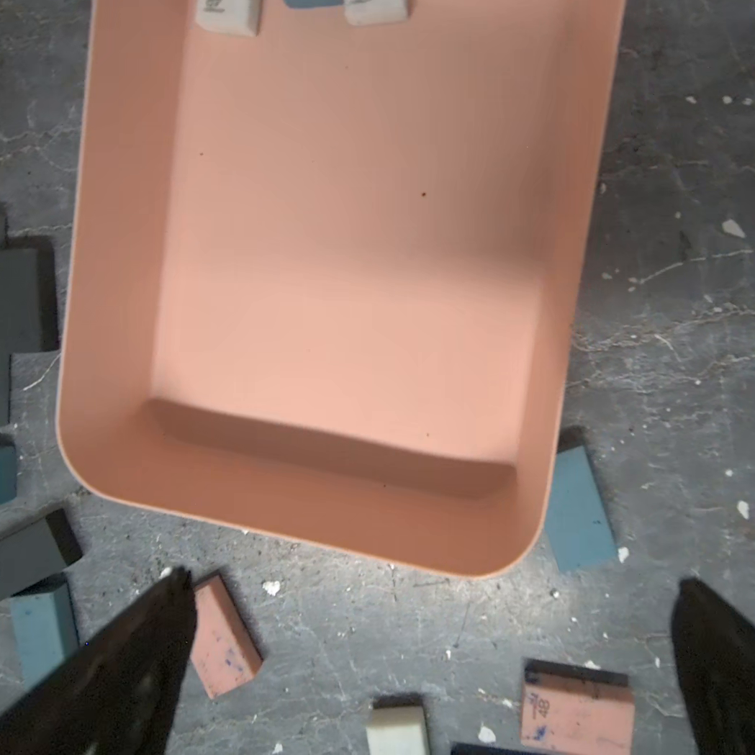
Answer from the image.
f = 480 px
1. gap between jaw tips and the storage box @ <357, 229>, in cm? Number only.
14.9
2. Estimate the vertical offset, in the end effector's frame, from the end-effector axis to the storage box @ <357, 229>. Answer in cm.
up 2.9
